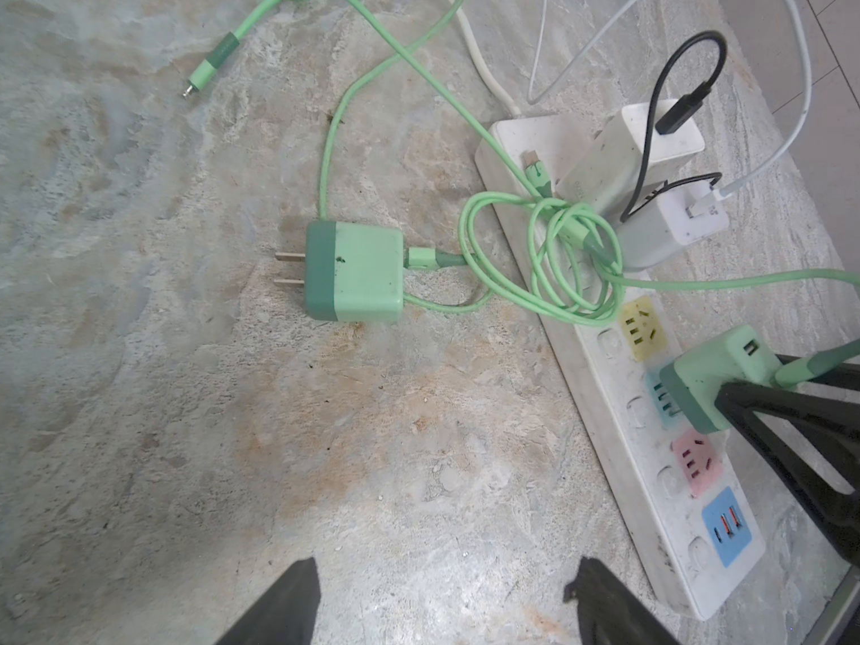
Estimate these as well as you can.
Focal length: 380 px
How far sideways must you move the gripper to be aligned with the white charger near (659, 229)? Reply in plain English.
About 4.7 inches right, I think.
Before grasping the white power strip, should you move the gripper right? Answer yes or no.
Yes
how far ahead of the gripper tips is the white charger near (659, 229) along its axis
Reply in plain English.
Close to 6.4 inches.
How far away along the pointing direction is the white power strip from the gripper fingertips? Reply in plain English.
3.7 inches more.
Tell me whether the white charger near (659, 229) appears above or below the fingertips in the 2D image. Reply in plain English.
The white charger near (659, 229) appears above the fingertips in the 2D image.
